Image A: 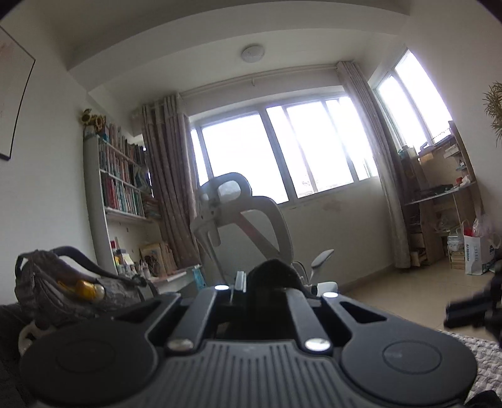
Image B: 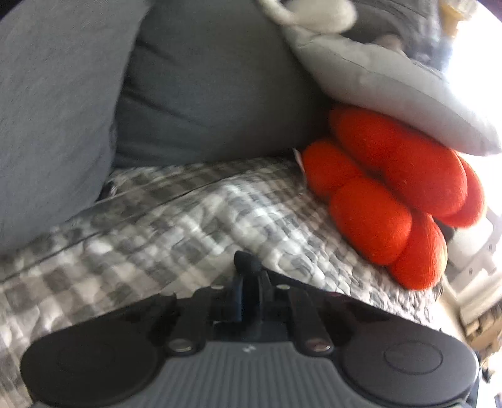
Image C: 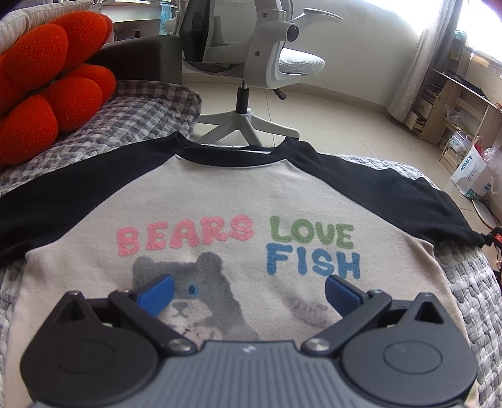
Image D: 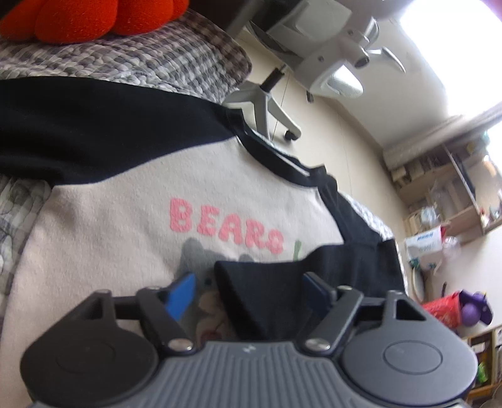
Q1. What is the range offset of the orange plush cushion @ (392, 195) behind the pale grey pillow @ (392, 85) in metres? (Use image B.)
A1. Estimated 0.07 m.

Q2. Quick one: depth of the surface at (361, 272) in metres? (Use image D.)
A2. I'd estimate 0.27 m.

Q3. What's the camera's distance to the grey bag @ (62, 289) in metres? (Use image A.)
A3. The depth is 0.47 m.

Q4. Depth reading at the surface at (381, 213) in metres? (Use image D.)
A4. 1.52 m, roughly.

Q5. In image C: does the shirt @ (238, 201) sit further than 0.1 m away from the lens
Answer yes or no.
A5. yes

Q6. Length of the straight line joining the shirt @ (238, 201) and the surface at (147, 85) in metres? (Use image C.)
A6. roughly 0.47 m

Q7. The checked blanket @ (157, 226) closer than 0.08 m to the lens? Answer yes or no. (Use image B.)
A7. no

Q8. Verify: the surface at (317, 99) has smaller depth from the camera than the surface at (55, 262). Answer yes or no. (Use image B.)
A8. no

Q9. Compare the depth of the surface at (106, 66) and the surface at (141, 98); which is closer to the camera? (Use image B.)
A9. The surface at (106, 66) is in front.

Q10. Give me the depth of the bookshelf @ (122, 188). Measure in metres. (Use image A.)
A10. It's 1.63 m away.

